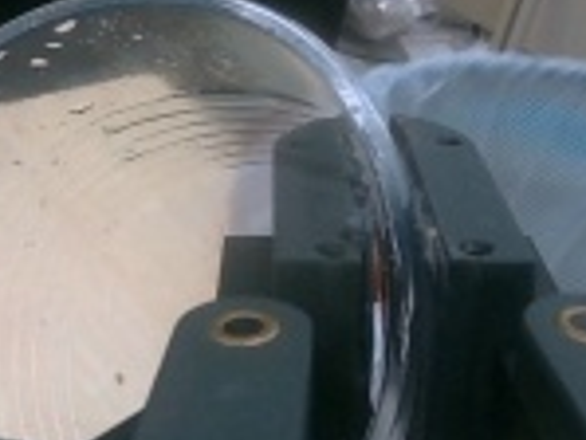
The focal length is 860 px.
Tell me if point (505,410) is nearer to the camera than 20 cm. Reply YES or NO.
YES.
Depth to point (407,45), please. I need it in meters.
Approximately 2.210 m.
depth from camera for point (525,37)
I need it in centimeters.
Approximately 167.8 cm.
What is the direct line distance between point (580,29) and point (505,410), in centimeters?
Approximately 163.3 cm.
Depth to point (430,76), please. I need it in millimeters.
Approximately 306 mm.
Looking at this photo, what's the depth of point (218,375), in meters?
Approximately 0.066 m.
